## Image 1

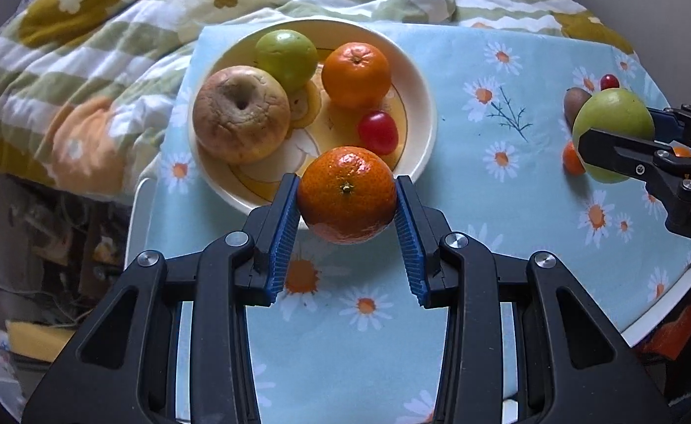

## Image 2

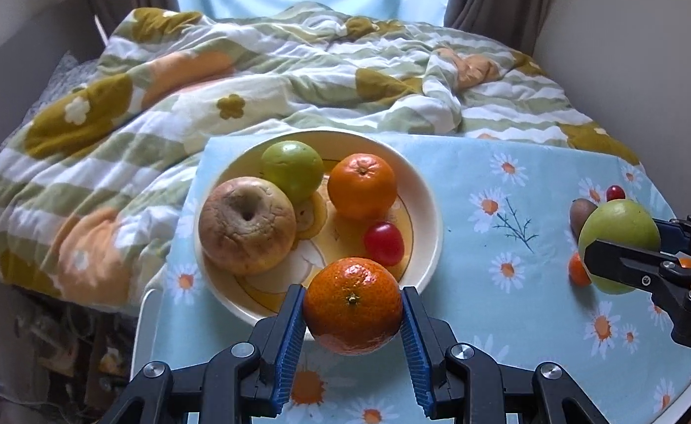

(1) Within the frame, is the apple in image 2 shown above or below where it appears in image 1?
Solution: Below
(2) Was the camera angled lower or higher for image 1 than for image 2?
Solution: Lower
